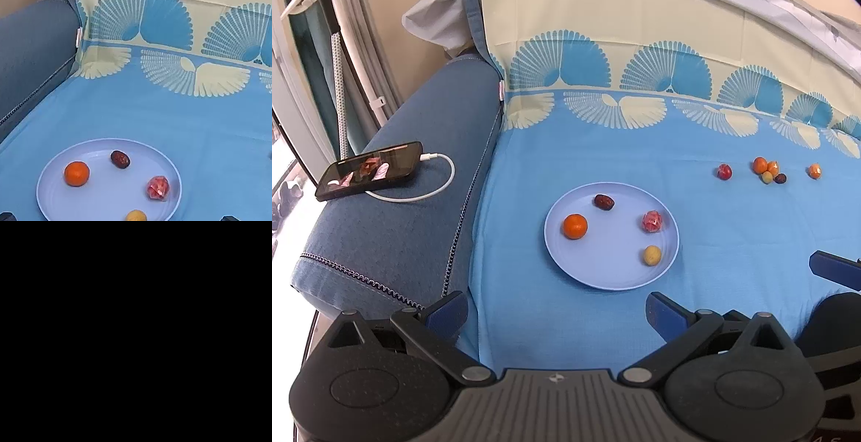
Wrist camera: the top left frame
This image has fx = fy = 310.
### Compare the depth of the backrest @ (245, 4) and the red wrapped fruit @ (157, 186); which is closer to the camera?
The red wrapped fruit, it seems.

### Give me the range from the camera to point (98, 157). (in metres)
Close to 0.472 m.

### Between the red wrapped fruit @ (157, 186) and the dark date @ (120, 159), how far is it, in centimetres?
It comes to 8.2 cm.

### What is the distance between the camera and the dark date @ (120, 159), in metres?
Roughly 0.454 m.

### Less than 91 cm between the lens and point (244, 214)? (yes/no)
yes

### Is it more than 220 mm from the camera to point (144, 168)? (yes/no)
yes

